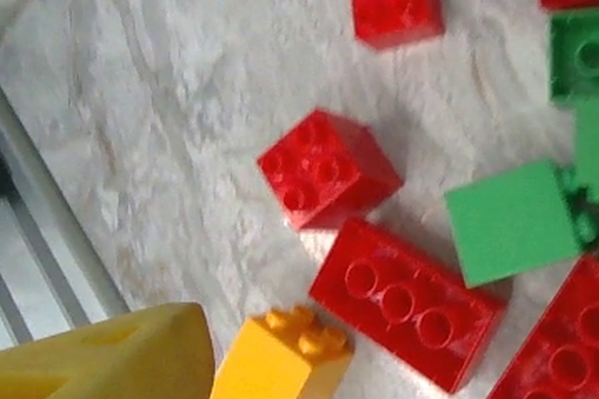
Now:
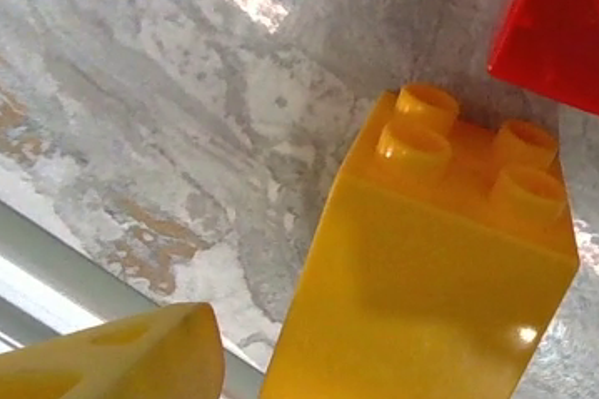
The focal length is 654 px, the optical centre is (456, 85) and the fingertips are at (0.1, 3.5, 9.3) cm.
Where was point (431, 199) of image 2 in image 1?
[276, 337]
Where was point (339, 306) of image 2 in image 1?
[235, 381]
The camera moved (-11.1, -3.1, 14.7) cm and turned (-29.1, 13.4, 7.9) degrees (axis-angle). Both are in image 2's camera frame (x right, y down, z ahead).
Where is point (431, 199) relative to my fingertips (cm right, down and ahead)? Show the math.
In image 1: (276, 337)
Lens distortion: small
Without the rotation = (276, 337) rotated by (29.1, -13.4, -7.9) degrees = (130, 32)
Shift in x = 130 - 431 = -301 px
Pixels from centre = 130 - 456 = -326 px
Depth = (focal length * move right - pixels from centre * move ahead) / shift = (654 * (-11.1) - (-326) * 14.7) / (-301) = (-7259.4 - (-4792.2)) / (-301) = -2467.2 / (-301) = 8.2 cm
Right of the camera = (x - centre x) * depth / focal length = (431 - 456) * 8.2 / 654 = -0.3 cm
Down from the camera = (y - centre y) * depth / focal length = (199 - 85) * 8.2 / 654 = 1.4 cm
Offset = (right, down, depth) - fingertips = (-0.3, 1.4, 8.2) - (0.1, 3.5, 9.3) = (-0.4, -2.1, -1.1) cm
Between the fingers? no
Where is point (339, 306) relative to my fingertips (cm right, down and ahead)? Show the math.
In image 1: (235, 381)
Lens distortion: small
Without the rotation = (235, 381) rotated by (29.1, -13.4, -7.9) degrees = (101, 79)
Shift in x = 101 - 339 = -238 px
Pixels from centre = 101 - 456 = -355 px
Depth = (focal length * move right - pixels from centre * move ahead) / shift = (654 * (-11.1) - (-355) * 14.7) / (-238) = (-7259.4 - (-5218.5)) / (-238) = -2040.9 / (-238) = 8.6 cm
Right of the camera = (x - centre x) * depth / focal length = (339 - 456) * 8.6 / 654 = -1.5 cm
Down from the camera = (y - centre y) * depth / focal length = (306 - 85) * 8.6 / 654 = 2.9 cm
Offset = (right, down, depth) - fingertips = (-1.5, 2.9, 8.6) - (0.1, 3.5, 9.3) = (-1.6, -0.6, -0.7) cm
Between the fingers? yes
